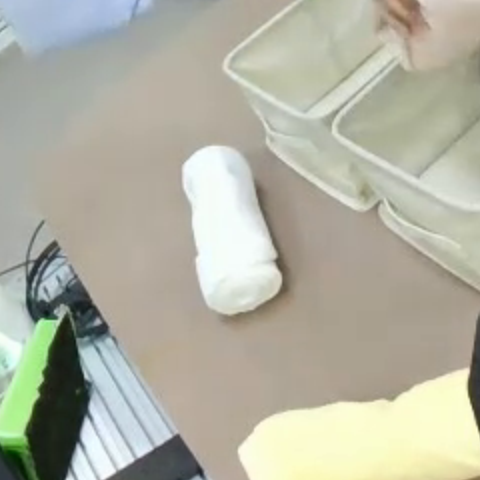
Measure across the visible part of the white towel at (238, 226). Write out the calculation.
Physical size ≈ 7.7 cm
Edge pixels: (194, 237), (264, 220)
Size in pixels = √((264 − 194)² + (237 − 220)²) = 72 px
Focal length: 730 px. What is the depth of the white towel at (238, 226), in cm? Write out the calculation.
Distance from the camera = focal length × physical size / size in pixels = 730 × 7.7 / 72 = 78.1 cm
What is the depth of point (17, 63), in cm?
409.4
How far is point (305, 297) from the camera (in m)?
0.742
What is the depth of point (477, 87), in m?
0.785
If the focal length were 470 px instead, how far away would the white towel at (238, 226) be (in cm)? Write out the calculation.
Distance from the camera = focal length × physical size / size in pixels = 470 × 7.7 / 72 = 50.3 cm
